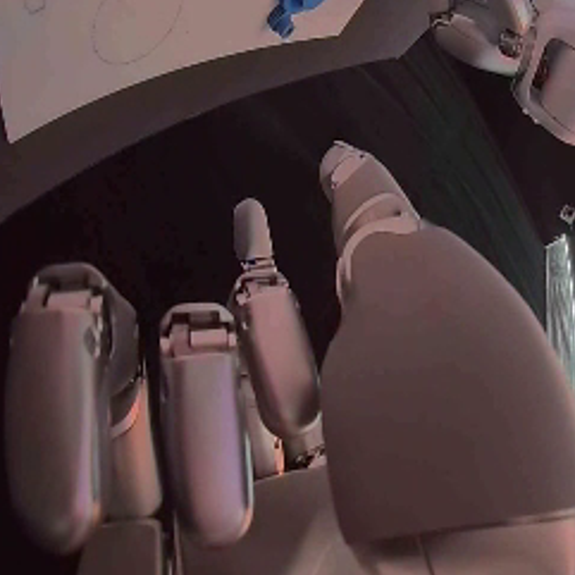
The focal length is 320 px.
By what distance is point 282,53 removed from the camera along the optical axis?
14.02 inches

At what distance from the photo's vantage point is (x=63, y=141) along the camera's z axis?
8.29 inches

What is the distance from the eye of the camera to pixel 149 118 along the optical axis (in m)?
0.275

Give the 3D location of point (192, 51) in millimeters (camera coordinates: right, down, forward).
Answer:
(-83, -153, 234)

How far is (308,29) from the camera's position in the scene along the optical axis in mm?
332

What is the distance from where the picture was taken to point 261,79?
1.243 feet

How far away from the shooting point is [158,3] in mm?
169

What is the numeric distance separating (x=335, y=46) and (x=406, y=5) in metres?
0.165

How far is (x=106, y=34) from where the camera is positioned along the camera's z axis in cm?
16.1

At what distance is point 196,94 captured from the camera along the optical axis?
0.303 m

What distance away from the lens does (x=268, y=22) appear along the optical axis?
0.266 m

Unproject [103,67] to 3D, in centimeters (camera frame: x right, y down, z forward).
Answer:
(-12.7, -11.5, 18.1)

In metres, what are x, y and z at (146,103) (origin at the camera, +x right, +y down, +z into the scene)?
(-0.128, -0.127, 0.256)
